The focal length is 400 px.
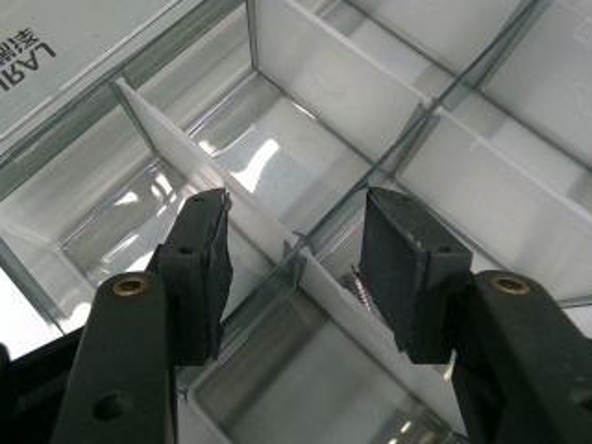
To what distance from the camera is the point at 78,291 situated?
0.400ft

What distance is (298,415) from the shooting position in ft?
0.376

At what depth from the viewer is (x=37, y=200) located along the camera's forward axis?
129mm

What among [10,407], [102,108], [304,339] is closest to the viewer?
[10,407]

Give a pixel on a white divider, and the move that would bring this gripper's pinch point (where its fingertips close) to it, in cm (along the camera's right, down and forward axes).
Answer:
(165, 130), offset (-3.6, -2.6, -0.9)

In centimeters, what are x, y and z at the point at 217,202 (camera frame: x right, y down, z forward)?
(-1.7, -0.4, 8.8)

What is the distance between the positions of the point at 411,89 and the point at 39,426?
0.335 feet

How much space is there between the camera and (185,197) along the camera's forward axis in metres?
0.134

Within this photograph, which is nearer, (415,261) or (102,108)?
(415,261)

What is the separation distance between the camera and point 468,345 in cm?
6.9

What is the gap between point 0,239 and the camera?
89mm

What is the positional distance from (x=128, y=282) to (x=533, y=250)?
4.11 inches

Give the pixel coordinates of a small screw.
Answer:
[357,282]

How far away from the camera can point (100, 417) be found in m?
0.046

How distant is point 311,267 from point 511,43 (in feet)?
0.316

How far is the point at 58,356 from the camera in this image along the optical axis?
63 millimetres

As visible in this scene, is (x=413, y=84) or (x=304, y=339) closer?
(x=304, y=339)

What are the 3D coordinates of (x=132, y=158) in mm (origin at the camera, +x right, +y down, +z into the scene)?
(-57, -22, 136)

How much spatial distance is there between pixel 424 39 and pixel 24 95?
5.27 inches
